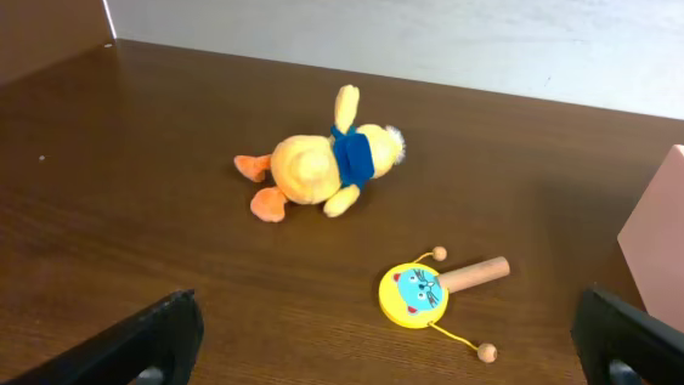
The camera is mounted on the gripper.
From the camera's view, to sweep the wooden handle away from the gripper, do you sweep to the left? Return JSON.
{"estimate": "no"}
To group a napkin with the wooden handle, which side of the photo, right or left, should it be placed on? Return JSON.
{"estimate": "right"}
